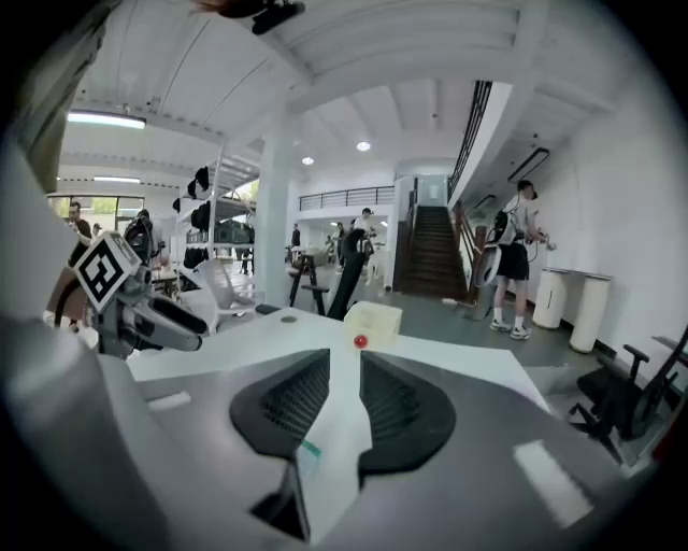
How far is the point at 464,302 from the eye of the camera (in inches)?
93.21

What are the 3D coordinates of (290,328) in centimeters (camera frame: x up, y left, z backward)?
(-18.1, 17.6, -47.8)

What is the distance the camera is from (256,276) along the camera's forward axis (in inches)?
60.99

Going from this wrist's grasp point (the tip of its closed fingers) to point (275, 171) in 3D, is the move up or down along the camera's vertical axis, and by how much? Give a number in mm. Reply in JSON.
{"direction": "up", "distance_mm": 1055}

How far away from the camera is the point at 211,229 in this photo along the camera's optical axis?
1143 millimetres

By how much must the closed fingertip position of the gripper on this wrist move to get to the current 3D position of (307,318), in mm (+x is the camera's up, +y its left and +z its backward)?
(-116, 133, -457)

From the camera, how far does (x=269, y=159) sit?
4.457 ft

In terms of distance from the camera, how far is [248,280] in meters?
1.606

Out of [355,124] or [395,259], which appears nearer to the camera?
[395,259]

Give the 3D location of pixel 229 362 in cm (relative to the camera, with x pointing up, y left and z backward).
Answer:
(-20.3, 26.2, -28.7)

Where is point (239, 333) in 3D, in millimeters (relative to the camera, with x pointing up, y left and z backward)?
(-182, 317, -409)

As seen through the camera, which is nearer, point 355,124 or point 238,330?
point 238,330

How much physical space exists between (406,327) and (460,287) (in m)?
1.890

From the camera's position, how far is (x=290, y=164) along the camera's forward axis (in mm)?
1532

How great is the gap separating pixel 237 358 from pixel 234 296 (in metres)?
1.272

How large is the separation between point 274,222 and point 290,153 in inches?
32.22

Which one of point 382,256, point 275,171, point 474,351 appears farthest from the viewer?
point 382,256

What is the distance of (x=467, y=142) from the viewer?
2466 mm

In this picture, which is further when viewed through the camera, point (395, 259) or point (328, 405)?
point (395, 259)

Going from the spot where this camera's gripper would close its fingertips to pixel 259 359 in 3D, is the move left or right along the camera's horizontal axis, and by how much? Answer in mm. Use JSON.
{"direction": "left", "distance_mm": 192}

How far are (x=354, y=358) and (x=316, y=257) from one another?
1528 millimetres

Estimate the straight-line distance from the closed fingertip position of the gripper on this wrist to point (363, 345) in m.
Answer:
0.257

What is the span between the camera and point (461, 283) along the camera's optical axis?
2748 mm

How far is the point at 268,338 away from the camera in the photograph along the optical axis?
407 millimetres

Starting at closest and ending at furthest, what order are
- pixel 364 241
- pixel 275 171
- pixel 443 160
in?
pixel 364 241 → pixel 275 171 → pixel 443 160

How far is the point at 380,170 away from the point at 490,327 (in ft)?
18.784

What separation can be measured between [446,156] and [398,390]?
6.297m
